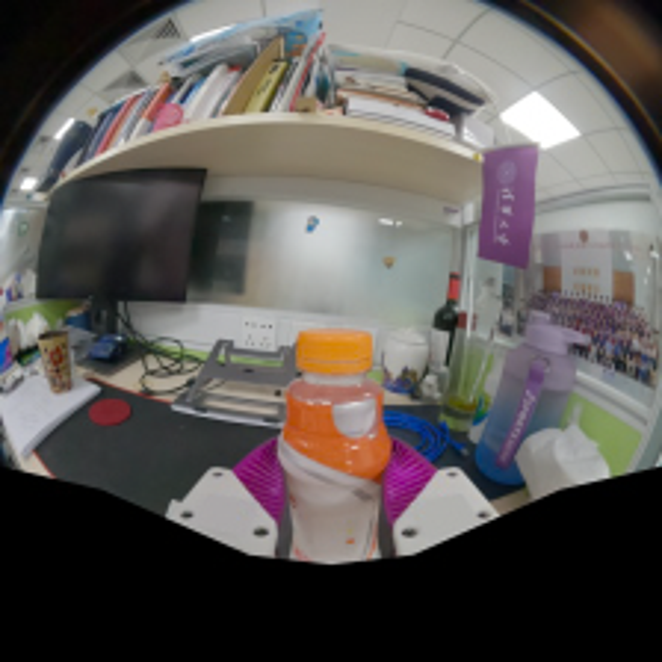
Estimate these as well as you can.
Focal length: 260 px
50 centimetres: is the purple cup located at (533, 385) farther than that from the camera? No.
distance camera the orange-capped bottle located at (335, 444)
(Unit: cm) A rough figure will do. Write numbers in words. Ten centimetres.
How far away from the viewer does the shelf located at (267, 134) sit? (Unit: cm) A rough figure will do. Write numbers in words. Thirty-three centimetres.
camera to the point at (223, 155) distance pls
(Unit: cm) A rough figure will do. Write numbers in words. Thirty-nine centimetres.
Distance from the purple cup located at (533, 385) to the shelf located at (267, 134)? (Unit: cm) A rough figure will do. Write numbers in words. Fifty-two centimetres.
